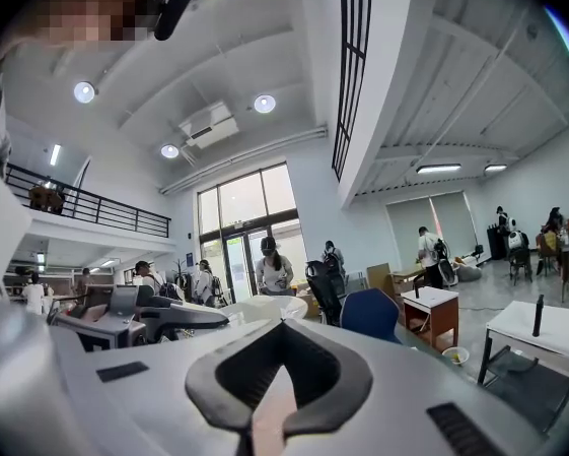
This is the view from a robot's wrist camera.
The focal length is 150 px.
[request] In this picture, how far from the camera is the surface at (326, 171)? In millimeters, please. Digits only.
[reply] 4129
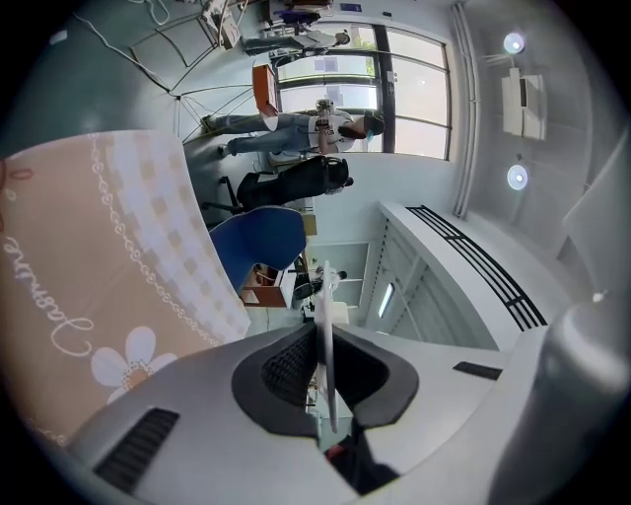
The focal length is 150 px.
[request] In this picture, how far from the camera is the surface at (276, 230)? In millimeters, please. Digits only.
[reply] 893
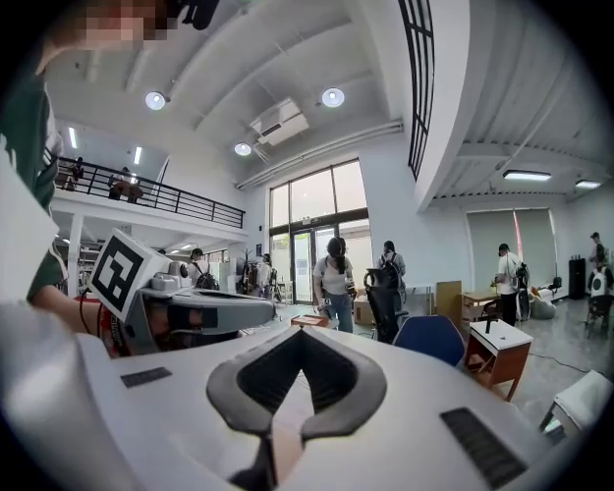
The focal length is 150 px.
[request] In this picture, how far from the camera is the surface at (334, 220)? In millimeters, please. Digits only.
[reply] 4178
